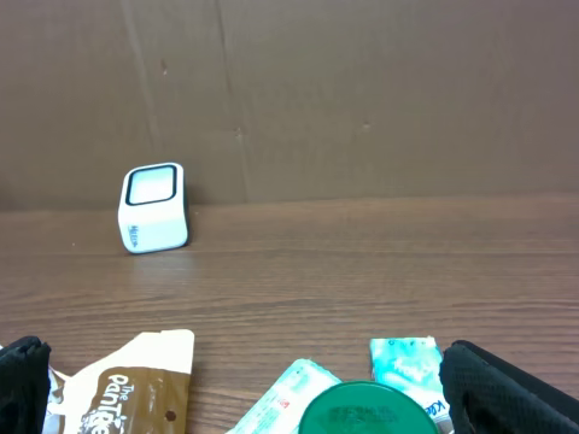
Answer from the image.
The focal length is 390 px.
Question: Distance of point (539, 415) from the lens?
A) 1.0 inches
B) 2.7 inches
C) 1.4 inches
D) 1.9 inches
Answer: B) 2.7 inches

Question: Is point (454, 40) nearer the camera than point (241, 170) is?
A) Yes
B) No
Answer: A) Yes

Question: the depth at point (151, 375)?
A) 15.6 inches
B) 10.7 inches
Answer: B) 10.7 inches

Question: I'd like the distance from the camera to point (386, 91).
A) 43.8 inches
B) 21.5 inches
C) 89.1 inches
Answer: B) 21.5 inches

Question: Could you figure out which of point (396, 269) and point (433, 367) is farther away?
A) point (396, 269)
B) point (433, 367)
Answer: A) point (396, 269)

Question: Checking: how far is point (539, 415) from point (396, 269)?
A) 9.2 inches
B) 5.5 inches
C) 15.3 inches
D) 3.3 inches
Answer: C) 15.3 inches

